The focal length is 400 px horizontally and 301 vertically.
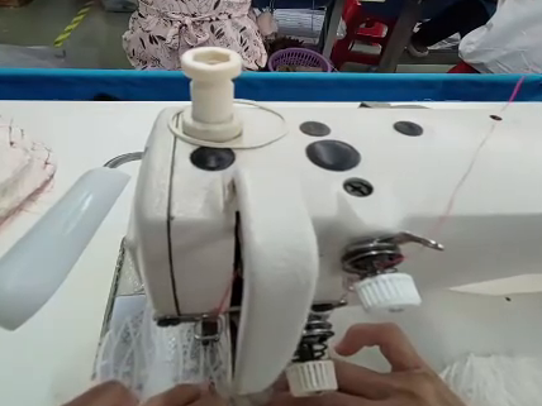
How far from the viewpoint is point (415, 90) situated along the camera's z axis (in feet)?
2.003

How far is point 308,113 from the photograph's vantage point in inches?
5.51

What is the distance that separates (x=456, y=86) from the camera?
627mm

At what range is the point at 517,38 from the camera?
1.058 m

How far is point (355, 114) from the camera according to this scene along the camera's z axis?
14.2 cm
